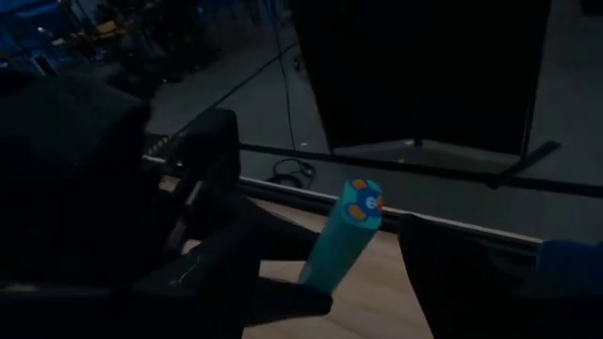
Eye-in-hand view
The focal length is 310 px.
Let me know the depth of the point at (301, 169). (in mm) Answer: 1947
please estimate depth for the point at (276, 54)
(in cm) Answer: 398.6
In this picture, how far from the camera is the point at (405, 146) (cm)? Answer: 182.8
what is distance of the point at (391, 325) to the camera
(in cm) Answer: 30.7
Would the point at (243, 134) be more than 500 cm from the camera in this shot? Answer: No
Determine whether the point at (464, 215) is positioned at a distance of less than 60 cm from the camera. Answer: No
